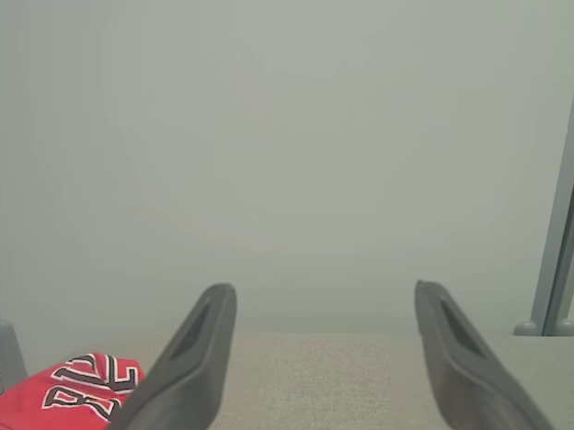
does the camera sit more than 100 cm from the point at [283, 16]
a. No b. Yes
a

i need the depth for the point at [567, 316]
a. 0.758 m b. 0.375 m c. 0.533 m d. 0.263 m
a

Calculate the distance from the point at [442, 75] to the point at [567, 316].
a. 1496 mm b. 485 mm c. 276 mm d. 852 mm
b

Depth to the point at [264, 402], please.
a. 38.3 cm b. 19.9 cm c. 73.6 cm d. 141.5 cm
a

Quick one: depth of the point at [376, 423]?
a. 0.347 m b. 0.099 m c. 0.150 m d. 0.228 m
a

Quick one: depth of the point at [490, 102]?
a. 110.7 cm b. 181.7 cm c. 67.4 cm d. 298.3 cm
c

